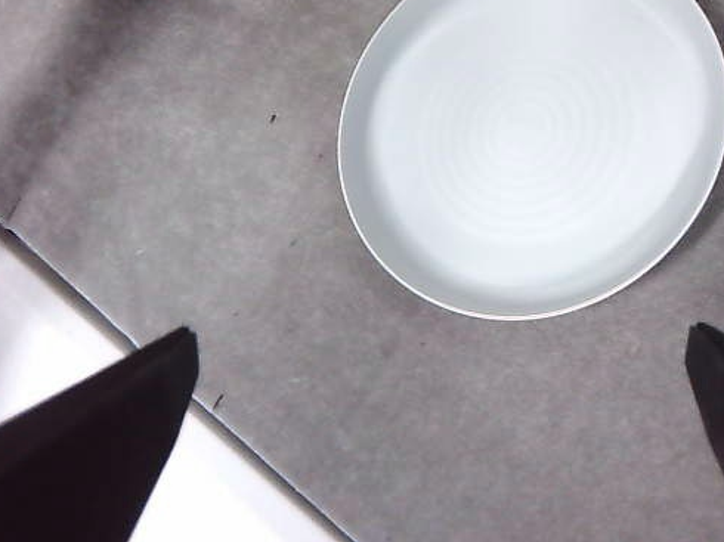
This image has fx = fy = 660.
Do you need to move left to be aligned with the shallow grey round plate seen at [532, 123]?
no

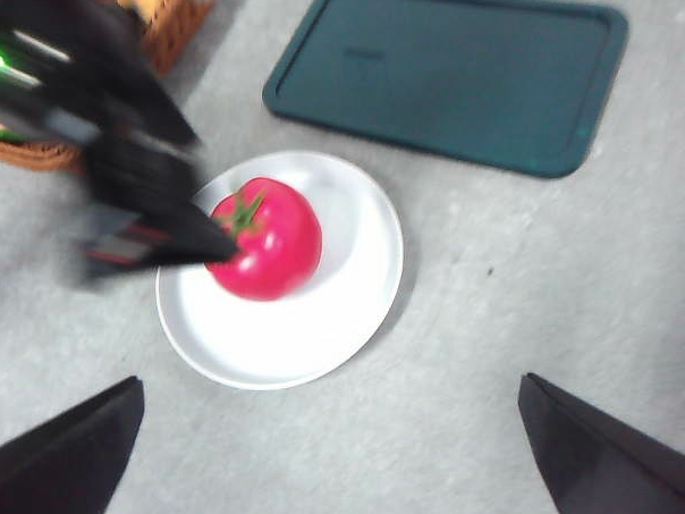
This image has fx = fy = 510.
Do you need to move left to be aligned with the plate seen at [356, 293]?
no

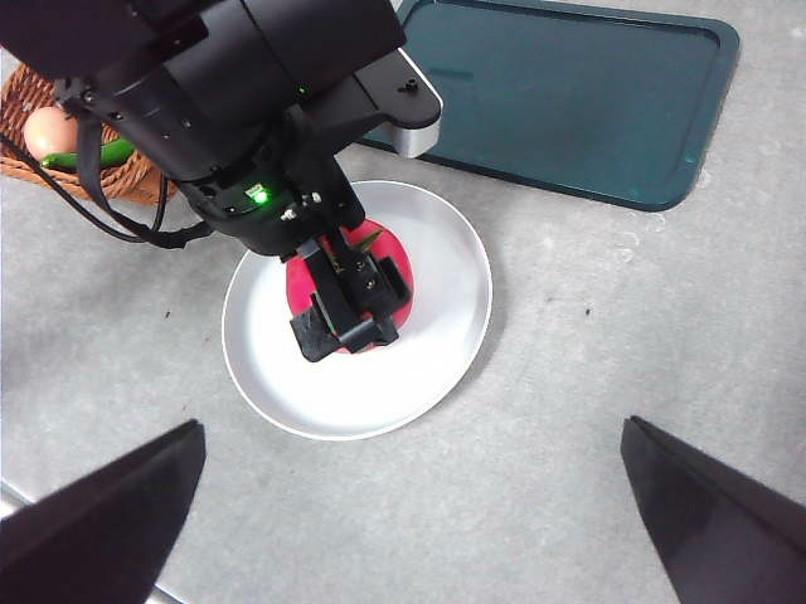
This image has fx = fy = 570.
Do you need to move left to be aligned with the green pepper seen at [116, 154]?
yes

